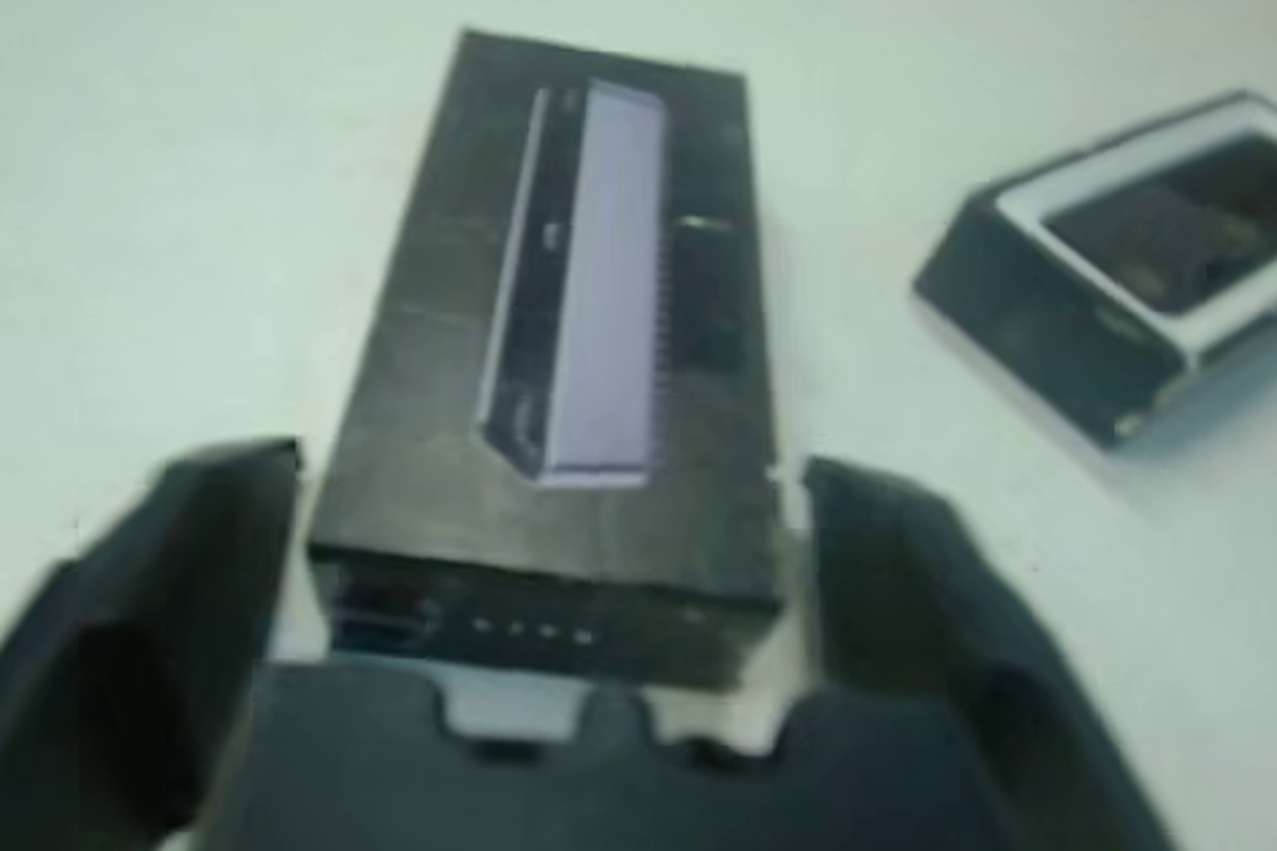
the box located at 549,500 width, estimated: 2 inches
